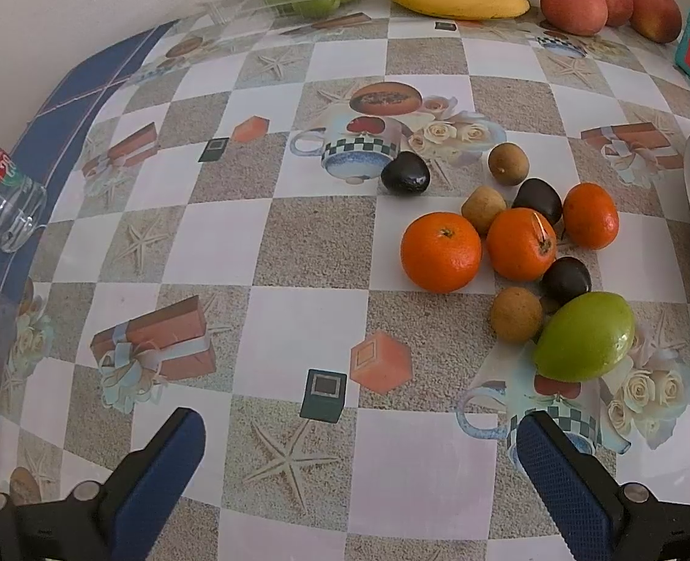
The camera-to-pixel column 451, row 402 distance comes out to 0.16 m.
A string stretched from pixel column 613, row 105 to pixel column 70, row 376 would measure 0.46 m.
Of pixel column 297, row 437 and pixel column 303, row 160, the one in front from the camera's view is pixel column 297, row 437.
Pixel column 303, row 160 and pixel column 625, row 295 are 0.22 m apart.
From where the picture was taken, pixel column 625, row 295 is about 0.17 m away.
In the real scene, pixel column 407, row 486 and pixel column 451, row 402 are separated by 0.04 m, point to point.
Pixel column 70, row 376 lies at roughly 0.21 m from the camera.
